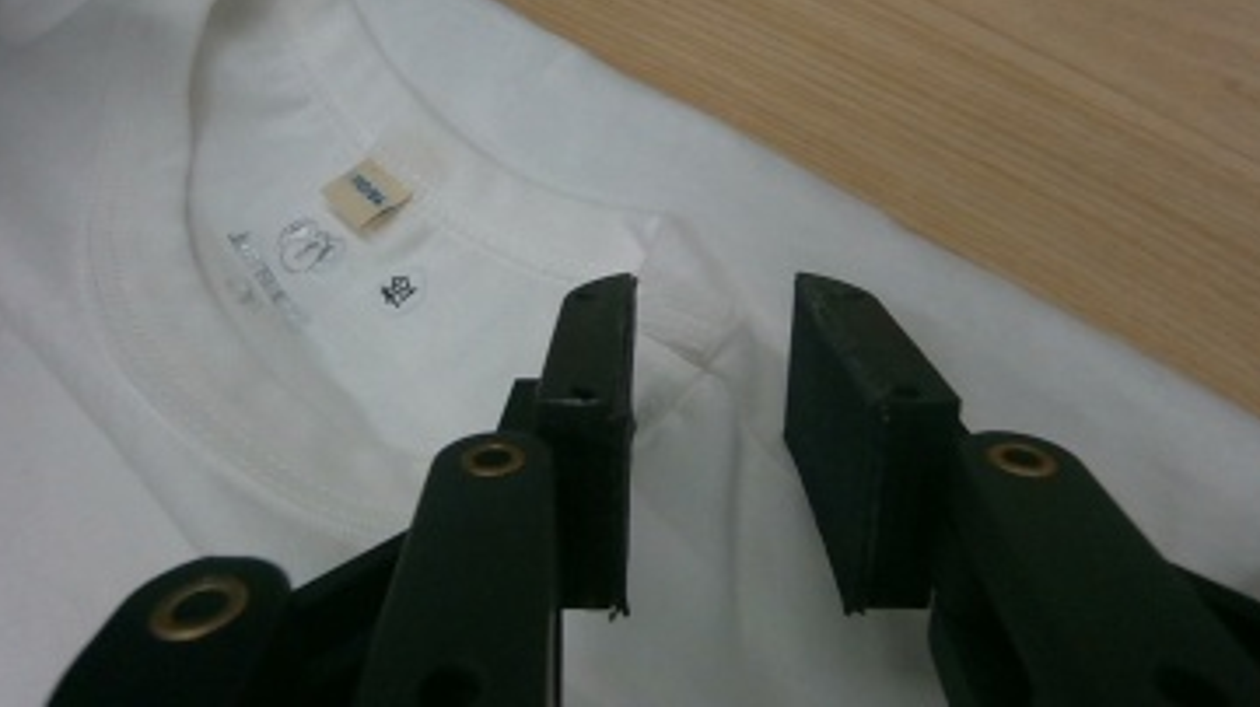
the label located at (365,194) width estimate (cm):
1.2
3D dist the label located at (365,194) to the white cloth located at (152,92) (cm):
6.1
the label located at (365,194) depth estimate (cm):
15.0
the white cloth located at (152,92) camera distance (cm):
16.7
